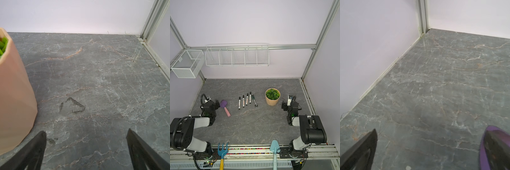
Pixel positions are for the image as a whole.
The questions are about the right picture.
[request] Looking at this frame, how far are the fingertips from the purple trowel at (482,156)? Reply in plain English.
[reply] The separation between the fingertips and the purple trowel at (482,156) measures 106 mm.
